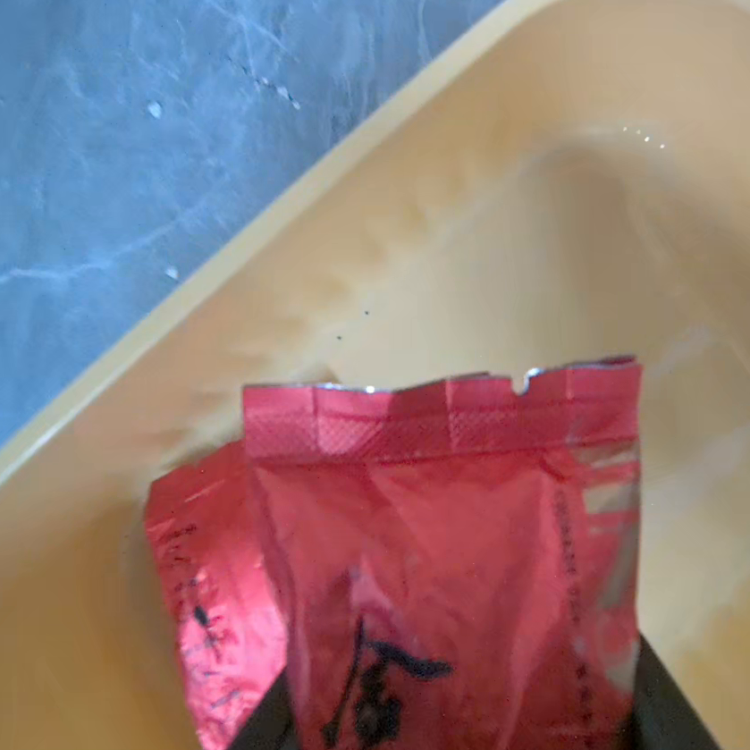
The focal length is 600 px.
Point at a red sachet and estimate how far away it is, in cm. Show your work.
Position in the image: (442, 501)
Edges: (281, 605), (634, 605)
Span in the image = 634 - 281 = 353 px
True span ≈ 4.4 cm
Distance from the camera = focal length · true span / span in the image = 600 · 4.4 / 353 = 7.5 cm
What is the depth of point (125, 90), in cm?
19.8
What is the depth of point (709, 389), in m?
0.184
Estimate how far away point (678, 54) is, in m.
0.150
